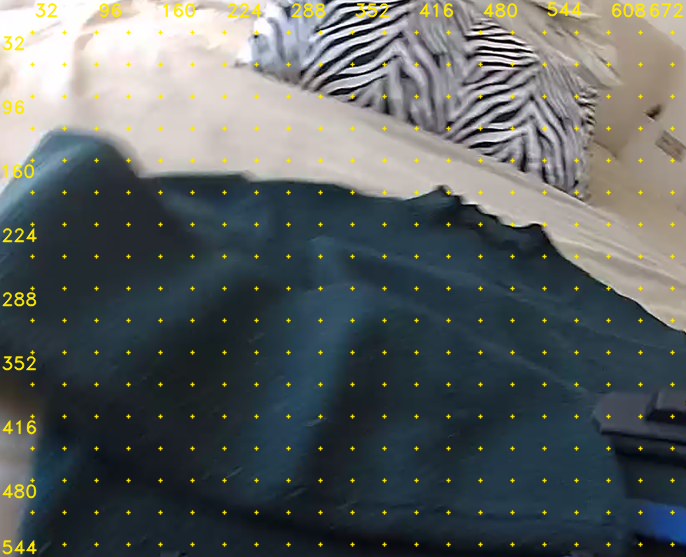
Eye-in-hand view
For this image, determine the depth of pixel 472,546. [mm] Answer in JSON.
{"result_mm": 133}

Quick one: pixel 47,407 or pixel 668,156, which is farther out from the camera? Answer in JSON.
{"result": "pixel 668,156"}

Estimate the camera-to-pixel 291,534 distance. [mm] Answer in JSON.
{"result_mm": 118}

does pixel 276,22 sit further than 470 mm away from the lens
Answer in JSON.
{"result": true}

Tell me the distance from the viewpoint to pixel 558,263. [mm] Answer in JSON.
{"result_mm": 374}

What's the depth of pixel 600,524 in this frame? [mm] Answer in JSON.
{"result_mm": 144}

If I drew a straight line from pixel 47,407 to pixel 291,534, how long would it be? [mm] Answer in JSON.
{"result_mm": 78}

